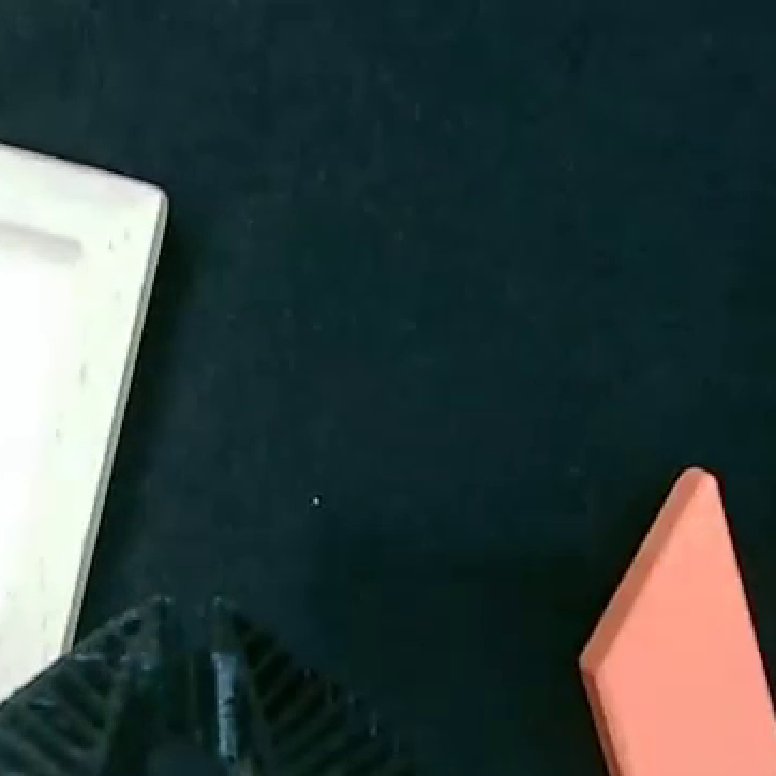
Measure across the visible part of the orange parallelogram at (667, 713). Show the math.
Actual size ≈ 2.6 cm
Edges: (598, 731), (768, 687)
Apparent size = sqrt((768 - 598)^2 + (731 - 687)^2) = 176 px
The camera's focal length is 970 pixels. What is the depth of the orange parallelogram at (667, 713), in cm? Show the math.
Distance from the camera = focal length * actual size / apparent size = 970 * 2.6 / 176 = 14.3 cm
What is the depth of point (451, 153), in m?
0.148
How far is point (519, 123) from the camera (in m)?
0.148
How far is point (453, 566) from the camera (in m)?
0.152
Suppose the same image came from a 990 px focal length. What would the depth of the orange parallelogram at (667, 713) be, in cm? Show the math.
Distance from the camera = focal length * actual size / apparent size = 990 * 2.6 / 176 = 14.6 cm
